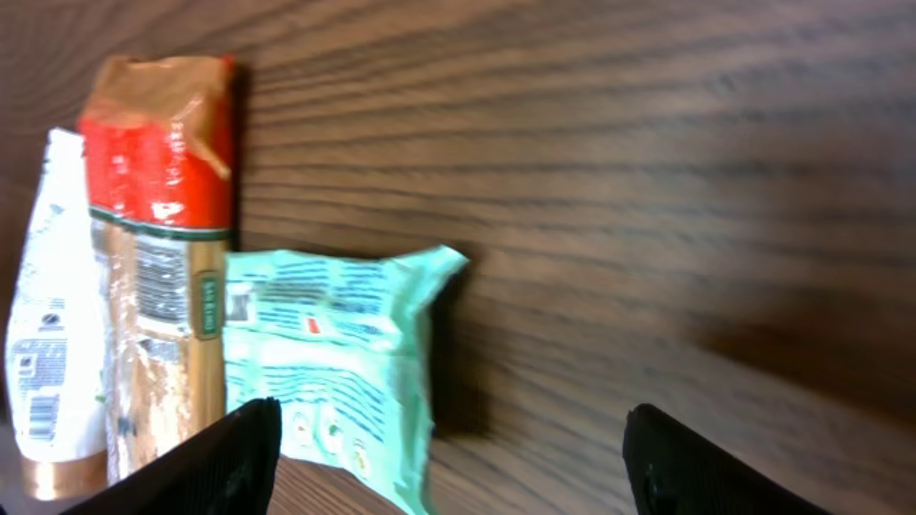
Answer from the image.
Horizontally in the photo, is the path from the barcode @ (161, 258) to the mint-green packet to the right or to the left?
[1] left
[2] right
[2] right
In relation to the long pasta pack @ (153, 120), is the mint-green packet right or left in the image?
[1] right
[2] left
[1] right
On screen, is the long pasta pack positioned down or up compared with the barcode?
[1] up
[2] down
[1] up
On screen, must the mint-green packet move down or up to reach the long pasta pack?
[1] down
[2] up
[2] up
